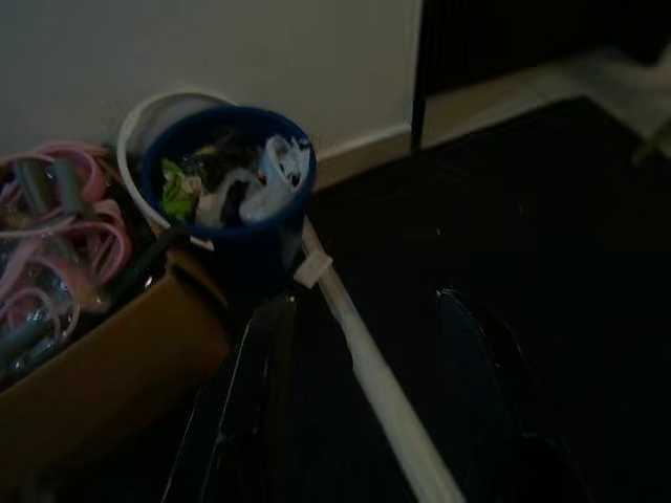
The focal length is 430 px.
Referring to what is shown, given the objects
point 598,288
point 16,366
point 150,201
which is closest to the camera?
point 16,366

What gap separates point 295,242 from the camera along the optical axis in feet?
2.877

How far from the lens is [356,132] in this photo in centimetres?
104.6

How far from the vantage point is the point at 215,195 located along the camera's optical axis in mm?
766

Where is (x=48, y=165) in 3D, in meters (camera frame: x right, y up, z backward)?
(-0.449, 0.129, -0.668)

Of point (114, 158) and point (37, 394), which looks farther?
point (114, 158)

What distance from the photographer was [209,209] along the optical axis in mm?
744

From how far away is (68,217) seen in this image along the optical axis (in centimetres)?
61.4

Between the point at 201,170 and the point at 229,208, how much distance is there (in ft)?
0.314

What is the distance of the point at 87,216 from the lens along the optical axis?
0.643 meters

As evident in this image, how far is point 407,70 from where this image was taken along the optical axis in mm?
965

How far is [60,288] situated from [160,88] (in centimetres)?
40.1

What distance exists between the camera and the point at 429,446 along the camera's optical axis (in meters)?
0.757

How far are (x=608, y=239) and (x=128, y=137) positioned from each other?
100.2 cm

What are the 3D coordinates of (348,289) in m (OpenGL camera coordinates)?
(0.030, -0.094, -0.930)

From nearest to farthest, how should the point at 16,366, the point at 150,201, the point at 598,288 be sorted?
the point at 16,366, the point at 150,201, the point at 598,288

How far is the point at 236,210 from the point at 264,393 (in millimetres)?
691

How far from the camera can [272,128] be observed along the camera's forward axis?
82.5 cm

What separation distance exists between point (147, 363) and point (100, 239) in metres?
0.207

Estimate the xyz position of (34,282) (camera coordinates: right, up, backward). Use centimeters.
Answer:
(-41.2, -4.9, -58.2)

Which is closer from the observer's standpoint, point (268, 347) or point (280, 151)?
point (268, 347)

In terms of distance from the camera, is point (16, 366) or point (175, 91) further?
point (175, 91)

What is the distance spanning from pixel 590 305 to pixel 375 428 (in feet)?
1.672
